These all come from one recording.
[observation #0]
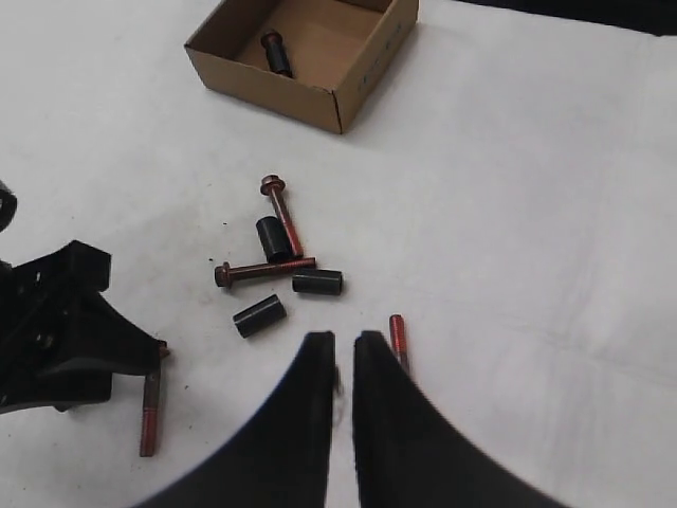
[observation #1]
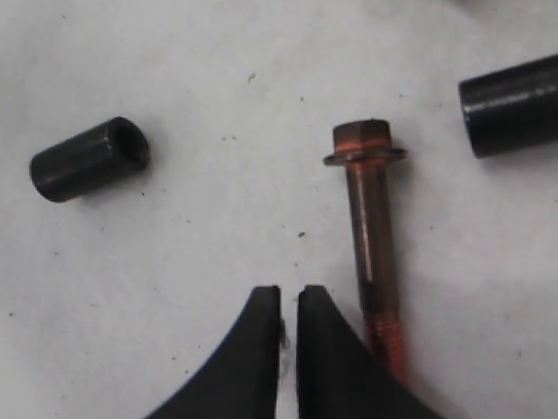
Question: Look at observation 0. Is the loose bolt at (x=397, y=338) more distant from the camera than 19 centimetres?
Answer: yes

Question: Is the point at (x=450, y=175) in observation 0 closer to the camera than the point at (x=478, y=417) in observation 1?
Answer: no

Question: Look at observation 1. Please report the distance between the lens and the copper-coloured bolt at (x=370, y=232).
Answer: about 12.3 centimetres

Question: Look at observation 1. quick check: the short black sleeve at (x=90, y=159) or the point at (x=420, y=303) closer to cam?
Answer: the point at (x=420, y=303)

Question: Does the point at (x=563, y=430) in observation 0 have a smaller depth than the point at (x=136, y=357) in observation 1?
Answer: no

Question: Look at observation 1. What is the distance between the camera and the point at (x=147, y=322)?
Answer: about 16.4 centimetres

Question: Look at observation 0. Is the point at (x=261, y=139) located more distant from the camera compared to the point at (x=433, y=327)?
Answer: yes

